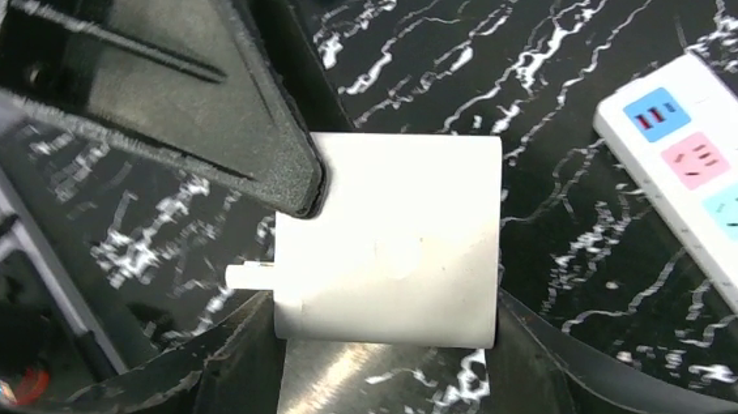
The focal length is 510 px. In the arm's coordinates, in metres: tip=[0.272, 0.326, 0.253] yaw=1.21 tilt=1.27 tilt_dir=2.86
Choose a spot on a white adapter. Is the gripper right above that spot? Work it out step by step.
White adapter: pixel (395, 263)
Going straight down, the gripper lands at: (384, 299)
Error right in the picture ~ 0.010 m
Error up in the picture ~ 0.002 m
Picture right, in the arm's axes = (cos(yaw), sin(yaw)) = (cos(1.21), sin(1.21)) = (0.353, 0.936)
Picture up, in the arm's axes = (-sin(yaw), cos(yaw)) = (-0.936, 0.353)
Move = error right * picture right + error up * picture up = 0.010 * (0.353, 0.936) + 0.002 * (-0.936, 0.353) = (0.002, 0.010) m
Goal = tip + move = (0.272, 0.326) + (0.002, 0.010) = (0.274, 0.336) m
Length of the move = sqrt(0.002**2 + 0.010**2) = 0.010 m
Lined up (within 0.02 m)? 0.010 < 0.02, so yes
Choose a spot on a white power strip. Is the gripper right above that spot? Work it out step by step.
White power strip: pixel (712, 169)
Going straight down, the gripper lands at: (384, 299)
Error right in the picture ~ 0.169 m
Error up in the picture ~ 0.126 m
Picture right, in the arm's axes = (cos(yaw), sin(yaw)) = (cos(1.21), sin(1.21)) = (0.353, 0.936)
Picture up, in the arm's axes = (-sin(yaw), cos(yaw)) = (-0.936, 0.353)
Move = error right * picture right + error up * picture up = 0.169 * (0.353, 0.936) + 0.126 * (-0.936, 0.353) = (-0.058, 0.203) m
Goal = tip + move = (0.272, 0.326) + (-0.058, 0.203) = (0.214, 0.529) m
Length of the move = sqrt((-0.058)**2 + 0.203**2) = 0.211 m
Lined up (within 0.02 m)? 0.211 >= 0.02, so no
